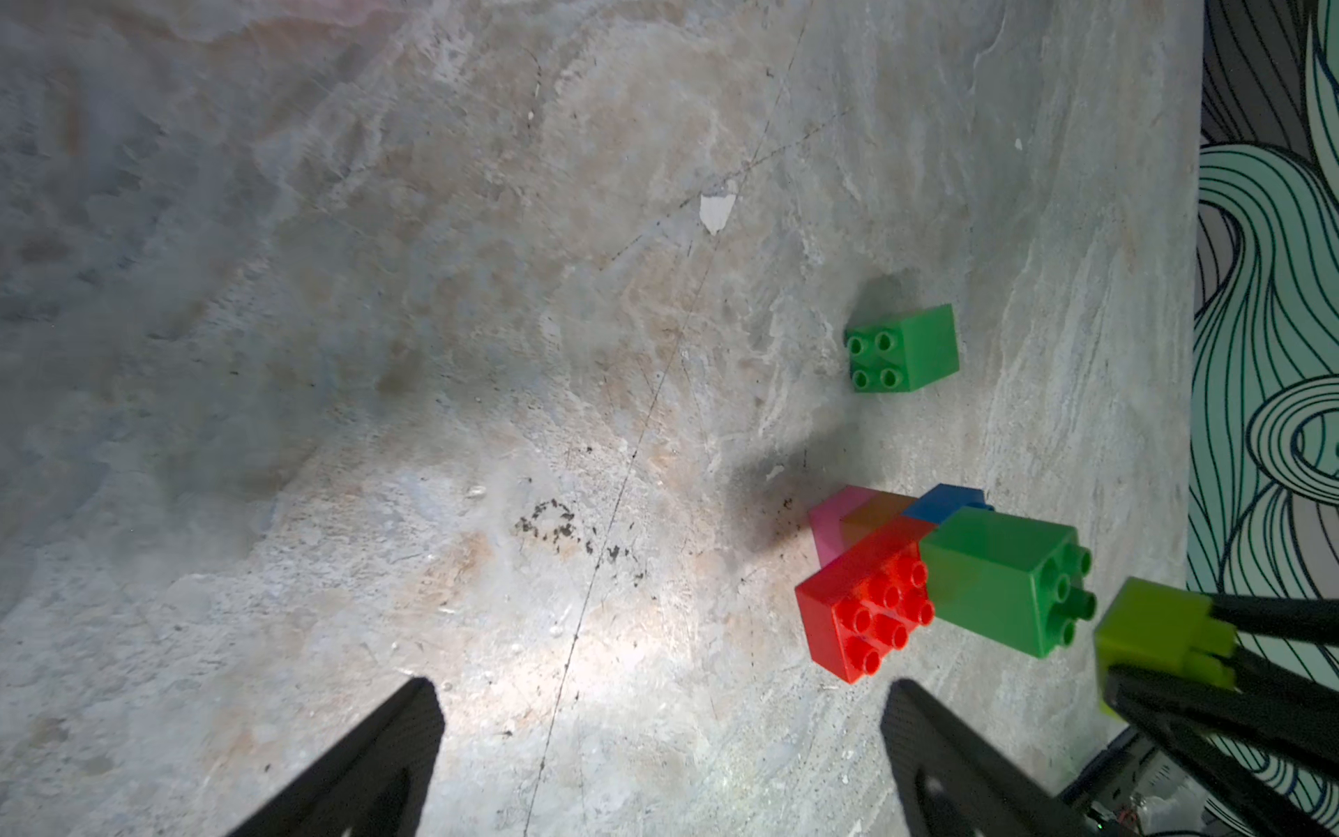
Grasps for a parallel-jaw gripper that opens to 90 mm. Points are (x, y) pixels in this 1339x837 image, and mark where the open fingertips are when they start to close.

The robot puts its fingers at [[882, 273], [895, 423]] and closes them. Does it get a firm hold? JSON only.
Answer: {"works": true}

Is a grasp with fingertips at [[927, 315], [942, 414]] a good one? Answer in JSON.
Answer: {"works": false, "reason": "misses"}

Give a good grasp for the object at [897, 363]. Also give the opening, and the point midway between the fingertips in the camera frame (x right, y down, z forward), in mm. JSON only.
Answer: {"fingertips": [[876, 294], [893, 405]], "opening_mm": 55, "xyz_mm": [117, -37, 245]}

